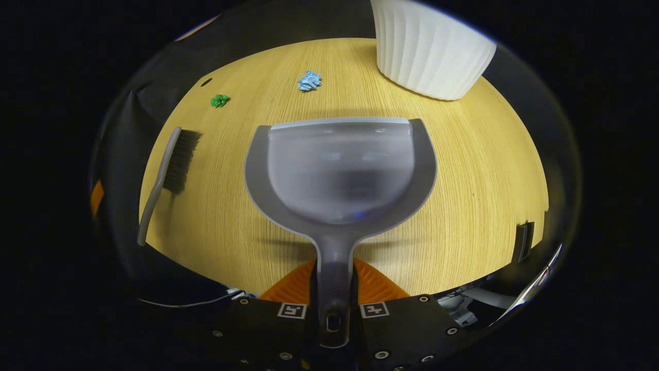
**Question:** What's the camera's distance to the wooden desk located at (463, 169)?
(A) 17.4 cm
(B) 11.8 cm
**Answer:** (A)

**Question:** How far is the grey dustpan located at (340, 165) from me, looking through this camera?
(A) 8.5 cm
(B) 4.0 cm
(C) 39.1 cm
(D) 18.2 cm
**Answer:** (D)

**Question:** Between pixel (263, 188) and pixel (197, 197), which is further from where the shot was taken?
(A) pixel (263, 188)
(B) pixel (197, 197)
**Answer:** (B)

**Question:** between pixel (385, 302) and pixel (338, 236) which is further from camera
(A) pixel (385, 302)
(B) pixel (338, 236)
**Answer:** (B)

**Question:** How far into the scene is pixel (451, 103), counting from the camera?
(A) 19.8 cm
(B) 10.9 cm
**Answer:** (A)

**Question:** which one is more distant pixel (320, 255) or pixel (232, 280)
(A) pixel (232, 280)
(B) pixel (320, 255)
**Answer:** (A)

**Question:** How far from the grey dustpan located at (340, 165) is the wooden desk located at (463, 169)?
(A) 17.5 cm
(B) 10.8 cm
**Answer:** (A)

